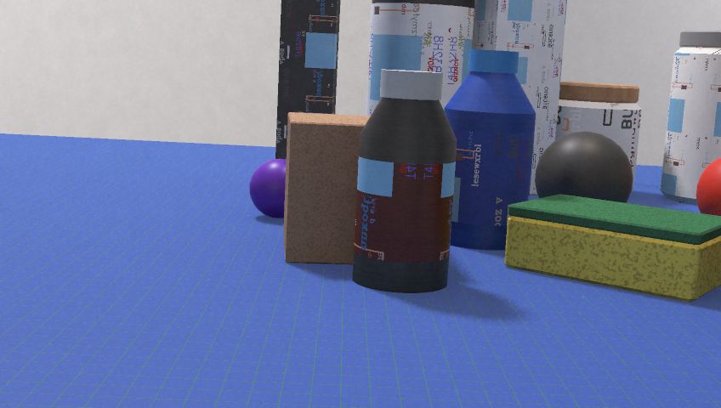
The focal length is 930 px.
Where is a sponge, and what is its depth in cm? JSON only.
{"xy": [616, 245], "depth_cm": 47.4}
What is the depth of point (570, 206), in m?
0.52
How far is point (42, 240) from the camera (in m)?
0.52
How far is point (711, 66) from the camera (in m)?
0.77
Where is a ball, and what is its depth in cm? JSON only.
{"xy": [585, 168], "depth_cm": 62.2}
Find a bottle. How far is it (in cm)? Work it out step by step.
Location: (490, 149)
Opposite edges: (489, 50), (489, 250)
Size in pixels = 250 − 50 = 200 px
Physical size ≈ 11.9 cm
Depth = focal length × physical size ÷ size in pixels = 930 × 11.9 ÷ 200 = 55.3 cm
